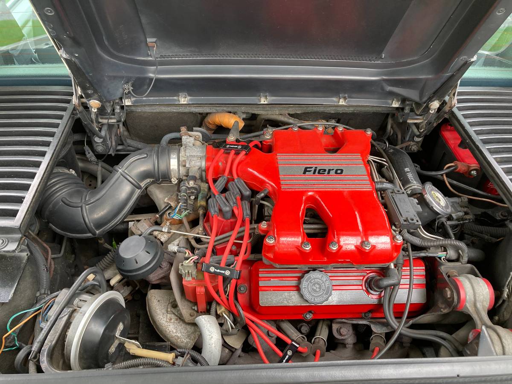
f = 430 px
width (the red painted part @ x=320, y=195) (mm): 493
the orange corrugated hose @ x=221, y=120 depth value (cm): 119.2
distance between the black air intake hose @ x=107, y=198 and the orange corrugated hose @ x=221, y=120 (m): 0.368
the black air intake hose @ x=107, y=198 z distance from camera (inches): 41.0
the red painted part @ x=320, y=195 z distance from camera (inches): 38.7
